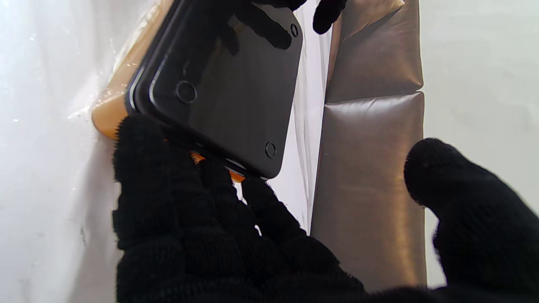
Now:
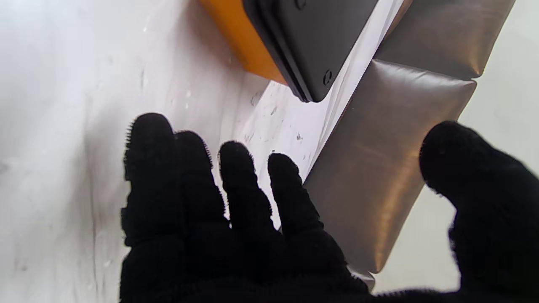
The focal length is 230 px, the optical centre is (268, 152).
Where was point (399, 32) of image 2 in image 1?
[338, 74]
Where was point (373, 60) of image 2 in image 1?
[326, 105]
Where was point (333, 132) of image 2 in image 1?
[317, 182]
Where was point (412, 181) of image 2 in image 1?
[410, 205]
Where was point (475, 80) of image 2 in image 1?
[420, 90]
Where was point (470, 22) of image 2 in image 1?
[392, 46]
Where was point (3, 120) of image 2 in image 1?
out of view
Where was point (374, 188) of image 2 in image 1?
[378, 226]
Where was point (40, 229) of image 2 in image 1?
out of view
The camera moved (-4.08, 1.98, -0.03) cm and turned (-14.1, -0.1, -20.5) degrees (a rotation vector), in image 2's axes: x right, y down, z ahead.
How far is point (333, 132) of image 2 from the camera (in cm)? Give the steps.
In image 1: (317, 182)
Lens distortion: small
Without the rotation = (317, 182) rotated by (14.1, 0.1, 20.5) degrees = (313, 142)
Shift in x = 313 − 333 = -20 px
Pixels from centre = 313 − 268 = 45 px
Depth = (focal length × move right − pixels from centre × move ahead) ÷ shift = (230 × (-4.08) − 45 × (-0.03)) ÷ (-20) = (-938.4 − (-1.35)) ÷ (-20) = -937.05 ÷ (-20) = 46.9 cm
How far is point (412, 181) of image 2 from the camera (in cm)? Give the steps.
In image 1: (410, 205)
Lens distortion: small
Without the rotation = (410, 205) rotated by (14.1, 0.1, 20.5) degrees = (387, 193)
Shift in x = 387 − 412 = -25 px
Pixels from centre = 387 − 268 = 119 px
Depth = (focal length × move right − pixels from centre × move ahead) ÷ shift = (230 × (-4.08) − 119 × (-0.03)) ÷ (-25) = (-938.4 − (-3.57)) ÷ (-25) = -934.83 ÷ (-25) = 37.4 cm
